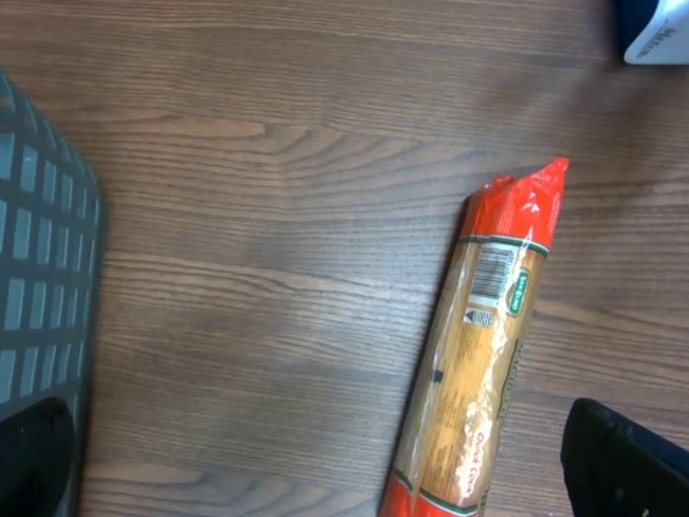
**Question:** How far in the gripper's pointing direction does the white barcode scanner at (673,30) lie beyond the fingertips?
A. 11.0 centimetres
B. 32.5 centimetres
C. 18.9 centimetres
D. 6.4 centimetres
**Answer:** B.

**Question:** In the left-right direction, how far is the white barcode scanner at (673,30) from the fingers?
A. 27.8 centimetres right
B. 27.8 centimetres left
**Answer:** A.

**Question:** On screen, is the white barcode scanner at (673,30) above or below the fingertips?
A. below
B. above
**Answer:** B.

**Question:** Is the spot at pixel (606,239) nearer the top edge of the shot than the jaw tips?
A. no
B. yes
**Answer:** B.

